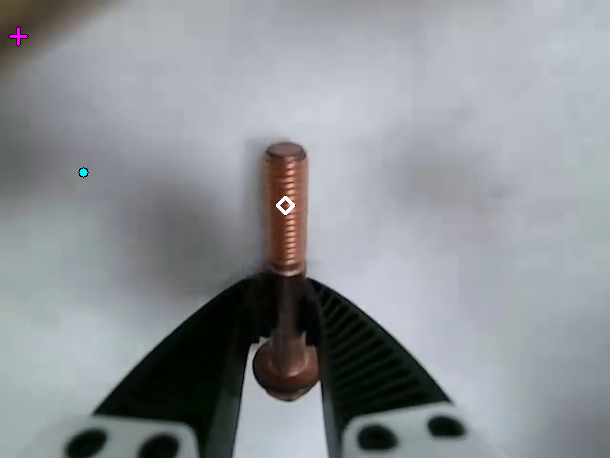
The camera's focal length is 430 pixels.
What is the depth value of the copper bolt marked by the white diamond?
Around 11.4 centimetres
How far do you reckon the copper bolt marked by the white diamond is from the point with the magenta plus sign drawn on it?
Around 6.9 centimetres
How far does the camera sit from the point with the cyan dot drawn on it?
Around 10.9 centimetres
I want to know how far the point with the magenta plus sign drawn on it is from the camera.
Around 9.0 centimetres
